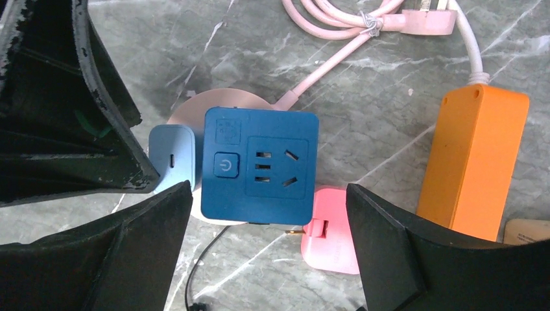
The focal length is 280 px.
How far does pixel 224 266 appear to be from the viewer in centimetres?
23.9

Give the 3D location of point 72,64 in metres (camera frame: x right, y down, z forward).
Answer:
(-0.076, -0.033, 0.102)

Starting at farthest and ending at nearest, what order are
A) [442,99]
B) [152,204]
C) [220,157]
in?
[442,99]
[220,157]
[152,204]

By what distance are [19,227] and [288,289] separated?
240 millimetres

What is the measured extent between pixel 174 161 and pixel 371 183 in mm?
154

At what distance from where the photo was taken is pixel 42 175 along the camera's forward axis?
0.120 metres

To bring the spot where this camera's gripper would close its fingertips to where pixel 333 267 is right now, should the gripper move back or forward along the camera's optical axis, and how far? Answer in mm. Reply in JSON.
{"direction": "forward", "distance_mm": 70}

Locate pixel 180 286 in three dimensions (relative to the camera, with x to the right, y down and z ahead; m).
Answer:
(-0.086, 0.114, 0.241)

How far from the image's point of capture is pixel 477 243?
0.224 ft

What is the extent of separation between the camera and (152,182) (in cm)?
15.8

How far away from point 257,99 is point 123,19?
0.135 meters

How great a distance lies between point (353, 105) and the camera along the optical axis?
22.8cm

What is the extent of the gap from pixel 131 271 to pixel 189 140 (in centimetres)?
8.5

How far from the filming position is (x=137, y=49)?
23.1 centimetres

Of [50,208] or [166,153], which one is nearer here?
[166,153]

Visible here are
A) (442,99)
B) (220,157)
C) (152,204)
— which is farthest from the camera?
(442,99)

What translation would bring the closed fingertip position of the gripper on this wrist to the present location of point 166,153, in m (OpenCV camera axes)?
(-0.060, -0.019, 0.013)

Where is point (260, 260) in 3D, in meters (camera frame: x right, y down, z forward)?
(-0.017, 0.090, 0.238)

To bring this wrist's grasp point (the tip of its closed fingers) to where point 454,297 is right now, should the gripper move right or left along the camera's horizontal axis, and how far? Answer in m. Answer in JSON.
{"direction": "right", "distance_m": 0.043}

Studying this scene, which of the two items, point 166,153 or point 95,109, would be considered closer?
point 95,109

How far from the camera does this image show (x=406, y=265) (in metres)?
0.078

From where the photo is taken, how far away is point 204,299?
0.241 metres

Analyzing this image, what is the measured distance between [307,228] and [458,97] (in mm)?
148

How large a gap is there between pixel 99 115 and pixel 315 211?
15.6 centimetres

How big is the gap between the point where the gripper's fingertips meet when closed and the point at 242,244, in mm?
109

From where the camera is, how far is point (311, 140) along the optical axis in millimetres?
143

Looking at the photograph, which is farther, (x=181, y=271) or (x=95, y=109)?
(x=181, y=271)
